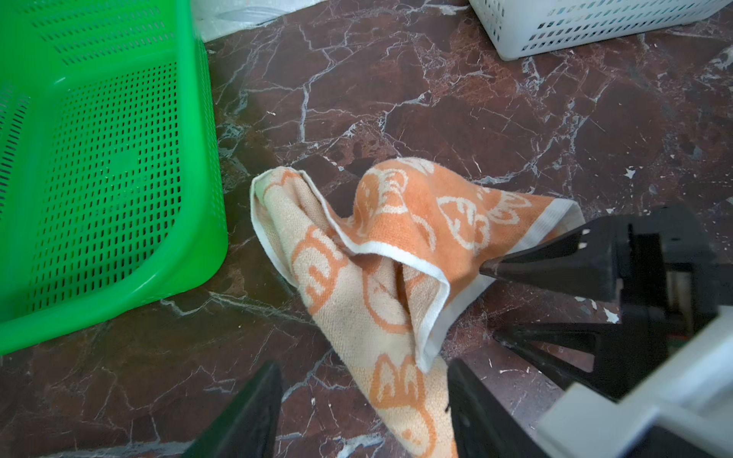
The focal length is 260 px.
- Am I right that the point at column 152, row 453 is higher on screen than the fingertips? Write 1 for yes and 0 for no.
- 0
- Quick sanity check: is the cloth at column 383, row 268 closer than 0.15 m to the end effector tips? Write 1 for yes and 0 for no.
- 1
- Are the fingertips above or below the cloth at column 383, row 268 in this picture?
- Below
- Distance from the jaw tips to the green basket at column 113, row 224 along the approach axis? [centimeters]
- 16.6 cm
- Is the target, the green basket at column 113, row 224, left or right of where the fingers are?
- Left
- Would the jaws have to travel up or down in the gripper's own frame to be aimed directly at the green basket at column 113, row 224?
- Down
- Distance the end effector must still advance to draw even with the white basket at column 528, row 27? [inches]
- 10.3 in
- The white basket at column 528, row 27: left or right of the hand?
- Right
